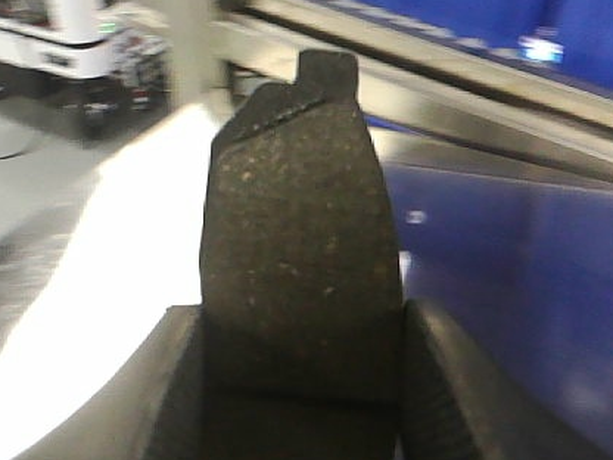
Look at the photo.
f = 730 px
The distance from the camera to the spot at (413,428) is 11 centimeters.
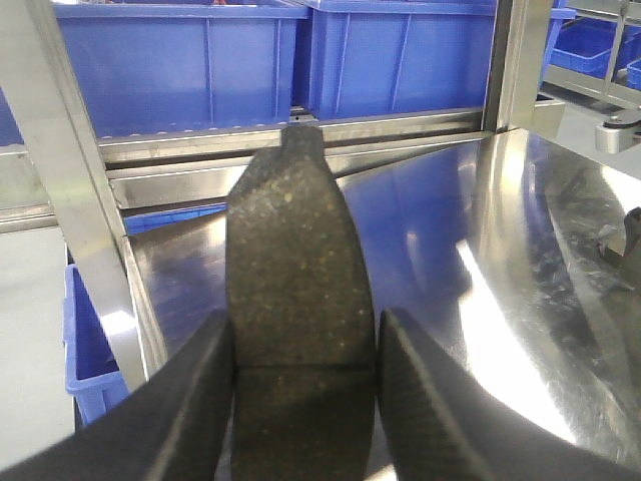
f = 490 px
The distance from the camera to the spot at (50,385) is 110 centimeters.
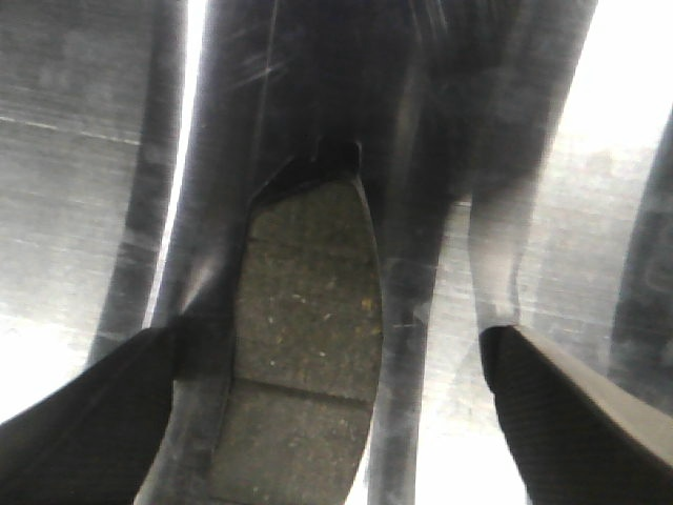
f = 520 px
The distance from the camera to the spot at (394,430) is 14 centimeters.
